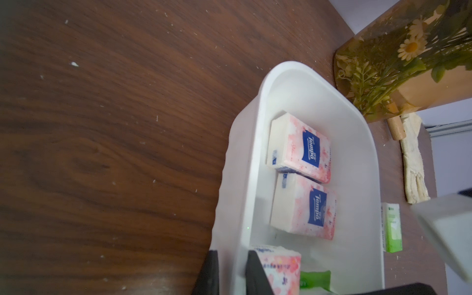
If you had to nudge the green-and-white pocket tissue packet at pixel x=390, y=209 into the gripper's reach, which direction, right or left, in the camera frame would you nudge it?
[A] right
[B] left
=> B
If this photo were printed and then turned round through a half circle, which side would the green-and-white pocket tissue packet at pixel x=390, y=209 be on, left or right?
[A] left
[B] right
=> A
